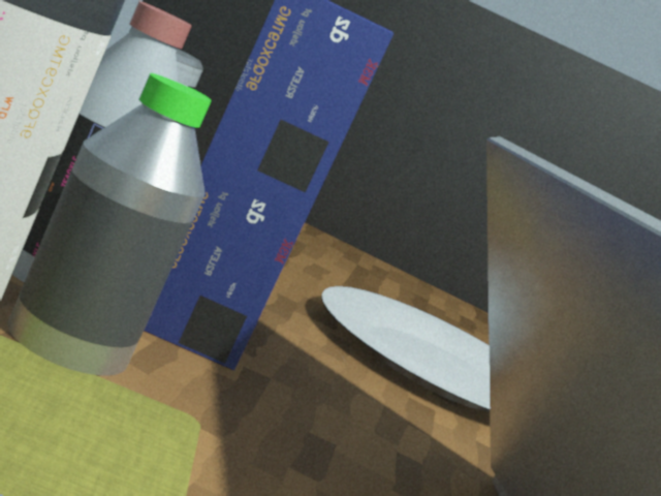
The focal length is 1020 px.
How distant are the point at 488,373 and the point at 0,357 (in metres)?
0.44

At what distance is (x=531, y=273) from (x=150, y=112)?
189mm

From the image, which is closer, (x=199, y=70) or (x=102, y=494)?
(x=102, y=494)

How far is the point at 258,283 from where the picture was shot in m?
0.54

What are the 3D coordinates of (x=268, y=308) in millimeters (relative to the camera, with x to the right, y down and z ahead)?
(-43, 42, 701)

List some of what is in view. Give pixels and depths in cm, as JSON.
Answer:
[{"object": "bottle", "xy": [115, 235], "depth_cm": 44.6}, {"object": "plate", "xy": [416, 344], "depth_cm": 77.8}, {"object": "box", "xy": [265, 173], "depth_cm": 53.1}]

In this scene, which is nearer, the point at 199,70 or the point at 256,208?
the point at 256,208

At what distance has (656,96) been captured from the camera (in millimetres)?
1009

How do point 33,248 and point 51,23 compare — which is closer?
point 51,23

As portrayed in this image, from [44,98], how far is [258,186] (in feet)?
0.84

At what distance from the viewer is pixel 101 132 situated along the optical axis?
458 millimetres

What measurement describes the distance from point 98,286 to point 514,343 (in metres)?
0.20

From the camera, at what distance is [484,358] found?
0.81m

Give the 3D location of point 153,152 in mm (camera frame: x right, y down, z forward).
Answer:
(-78, -42, 447)

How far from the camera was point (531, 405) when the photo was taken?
0.49 metres

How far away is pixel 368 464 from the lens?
1.689 ft

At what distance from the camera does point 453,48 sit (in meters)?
1.03

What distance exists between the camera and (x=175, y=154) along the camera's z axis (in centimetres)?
45.2
